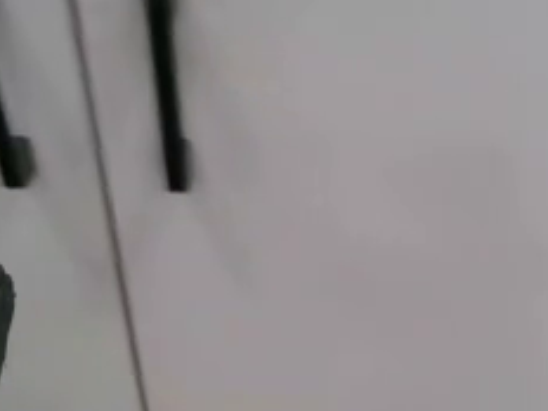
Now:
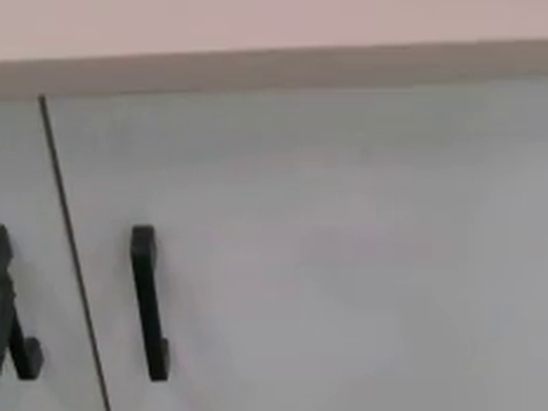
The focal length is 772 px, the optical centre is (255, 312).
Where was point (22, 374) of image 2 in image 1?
[10, 181]
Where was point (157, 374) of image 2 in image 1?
[174, 184]
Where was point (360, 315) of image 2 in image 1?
[433, 110]
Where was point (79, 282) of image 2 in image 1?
[79, 50]
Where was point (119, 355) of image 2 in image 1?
[129, 162]
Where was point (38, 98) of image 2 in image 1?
out of view
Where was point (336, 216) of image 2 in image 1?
out of view
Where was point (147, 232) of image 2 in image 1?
out of view
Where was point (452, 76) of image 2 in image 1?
out of view
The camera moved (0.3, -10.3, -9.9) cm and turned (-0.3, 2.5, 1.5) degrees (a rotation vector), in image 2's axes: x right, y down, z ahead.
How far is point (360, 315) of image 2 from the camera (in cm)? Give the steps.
Match in image 1: (433, 110)
Lens distortion: small
Without the rotation = (433, 110) rotated by (0.3, -2.5, -1.5) degrees = (393, 103)
Parallax in y = 103 - 315 = -212 px
Pixels from centre = 103 - 312 = -209 px
Depth = (focal length * move down - pixels from centre * move ahead) / parallax = (772 * (-10.3) - (-209) * (-9.9)) / (-212) = (-7951.6 - 2069.1) / (-212) = -10020.7 / (-212) = 47.3 cm
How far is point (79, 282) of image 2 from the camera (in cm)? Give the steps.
Match in image 1: (79, 50)
Lens distortion: small
Without the rotation = (79, 50) rotated by (0.3, -2.5, -1.5) degrees = (36, 48)
Parallax in y = 48 - 282 = -234 px
Pixels from centre = 48 - 312 = -264 px
Depth = (focal length * move down - pixels from centre * move ahead) / parallax = (772 * (-10.3) - (-264) * (-9.9)) / (-234) = (-7951.6 - 2613.6) / (-234) = -10565.2 / (-234) = 45.2 cm
